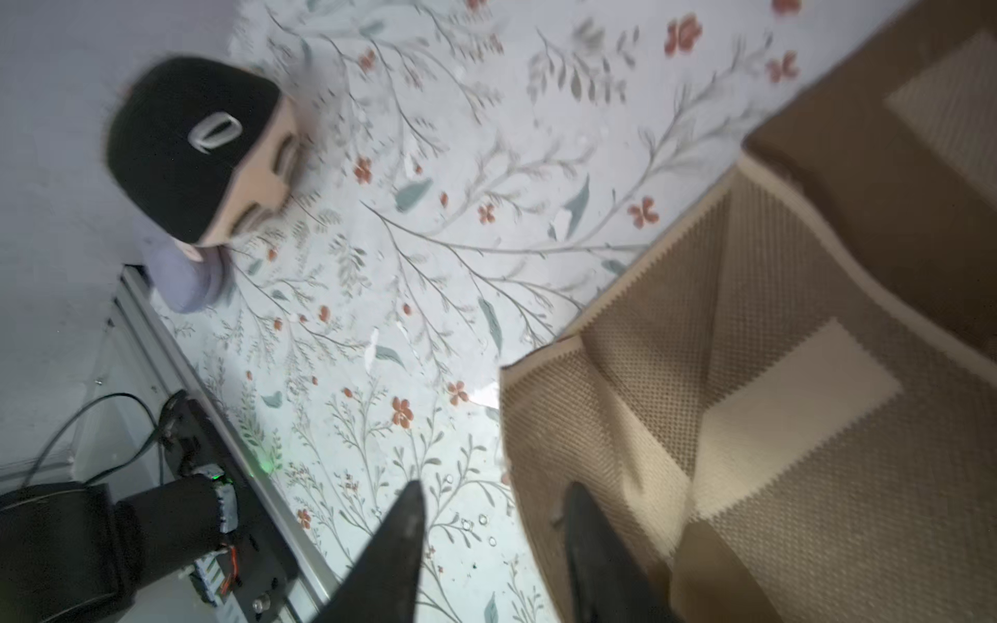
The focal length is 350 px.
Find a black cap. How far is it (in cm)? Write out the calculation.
Location: (183, 146)
Edge pixels: (140, 208), (224, 64)
Apparent size = sqrt((224 - 140)^2 + (208 - 64)^2) = 167 px
Real size ≈ 10.2 cm
Depth = focal length * real size / apparent size = 350 * 10.2 / 167 = 21.4 cm
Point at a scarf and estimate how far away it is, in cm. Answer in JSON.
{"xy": [754, 404], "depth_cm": 14.3}
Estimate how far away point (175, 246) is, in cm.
30.2
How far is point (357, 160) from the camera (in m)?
0.259
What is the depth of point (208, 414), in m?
0.330
